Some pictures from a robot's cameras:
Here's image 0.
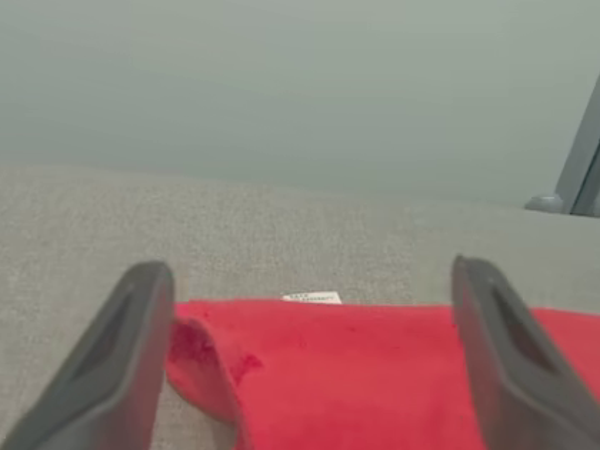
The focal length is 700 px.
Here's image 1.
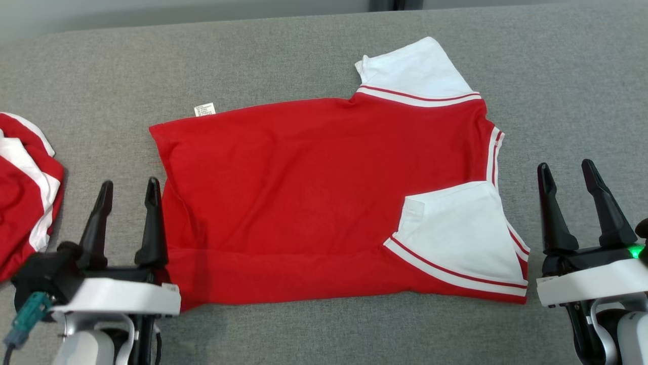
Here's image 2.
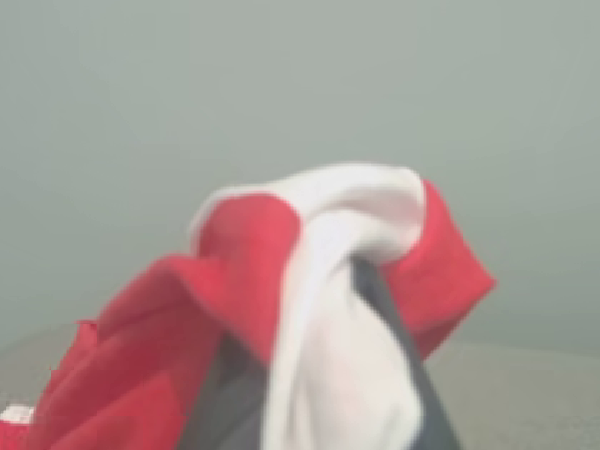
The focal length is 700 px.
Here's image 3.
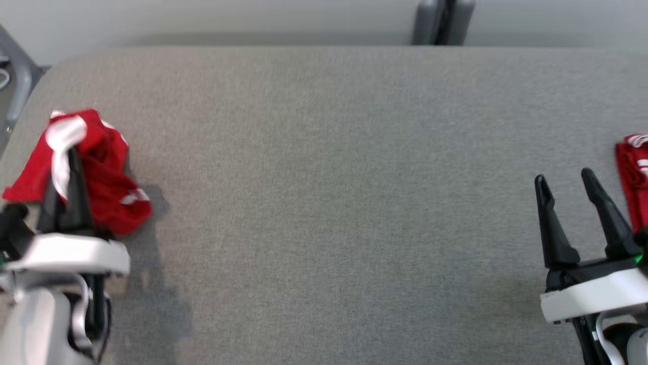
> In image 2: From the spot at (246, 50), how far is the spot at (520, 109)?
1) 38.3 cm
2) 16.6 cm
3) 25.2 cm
3) 25.2 cm
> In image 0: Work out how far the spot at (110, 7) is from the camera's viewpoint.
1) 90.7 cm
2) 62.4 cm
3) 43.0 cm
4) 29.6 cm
2) 62.4 cm
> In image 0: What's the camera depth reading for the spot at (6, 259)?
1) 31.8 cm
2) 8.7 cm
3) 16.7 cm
1) 31.8 cm
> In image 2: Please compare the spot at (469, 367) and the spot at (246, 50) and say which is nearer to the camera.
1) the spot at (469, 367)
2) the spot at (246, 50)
1) the spot at (469, 367)
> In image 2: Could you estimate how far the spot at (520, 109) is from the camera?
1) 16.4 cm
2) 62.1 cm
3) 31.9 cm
2) 62.1 cm
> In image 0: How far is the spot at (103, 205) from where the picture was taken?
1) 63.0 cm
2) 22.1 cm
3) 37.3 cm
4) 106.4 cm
3) 37.3 cm
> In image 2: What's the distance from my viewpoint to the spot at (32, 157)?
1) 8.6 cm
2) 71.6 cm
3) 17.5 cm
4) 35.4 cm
2) 71.6 cm
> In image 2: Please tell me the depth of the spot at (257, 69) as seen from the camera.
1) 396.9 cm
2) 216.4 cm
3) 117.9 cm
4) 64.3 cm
4) 64.3 cm
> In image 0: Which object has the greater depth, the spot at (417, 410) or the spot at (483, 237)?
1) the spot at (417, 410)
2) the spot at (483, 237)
2) the spot at (483, 237)
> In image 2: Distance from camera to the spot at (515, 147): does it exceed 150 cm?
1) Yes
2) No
2) No
